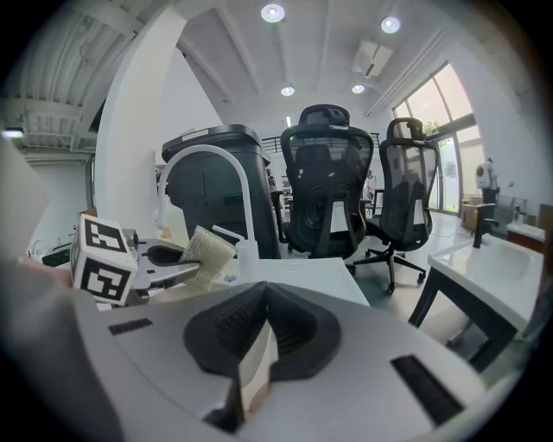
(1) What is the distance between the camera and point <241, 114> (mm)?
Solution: 4286
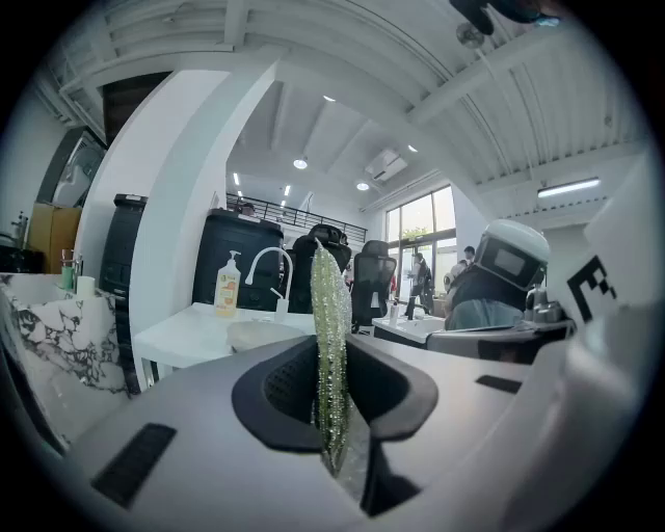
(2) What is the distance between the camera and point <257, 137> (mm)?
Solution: 4130
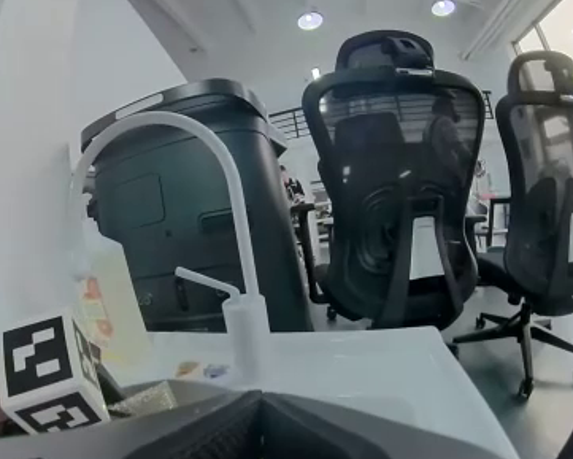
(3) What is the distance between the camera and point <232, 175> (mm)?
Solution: 272
